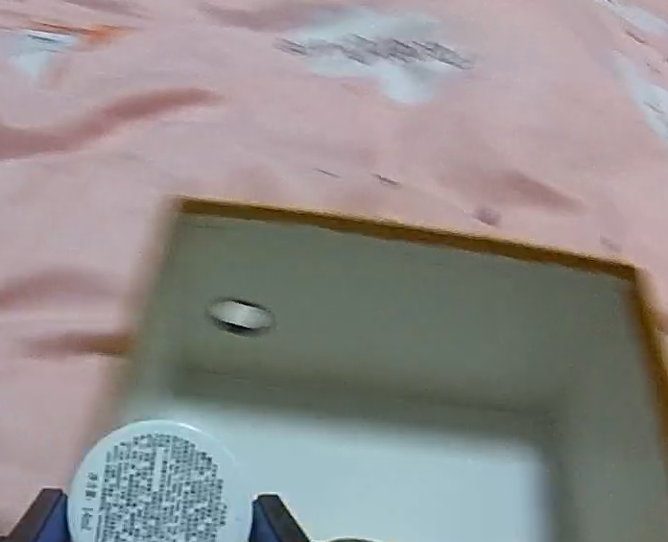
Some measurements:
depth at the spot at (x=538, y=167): 543 mm.
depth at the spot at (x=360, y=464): 357 mm.
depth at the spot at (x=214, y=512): 130 mm.
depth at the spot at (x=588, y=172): 557 mm.
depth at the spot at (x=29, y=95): 487 mm.
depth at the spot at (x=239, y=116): 526 mm.
